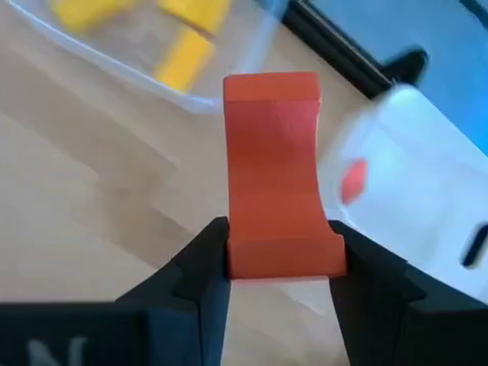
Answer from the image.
**What's the z-distance of the yellow block located at [178, 71] from the camera, in meters?**
0.309

**Measured side to side, is the yellow block located at [178, 71] larger than 0.05 metres?**
No.

**Please estimate the real-world length of the yellow block located at [178, 71], taking its longest visible dimension. Give it in meters.**
0.056

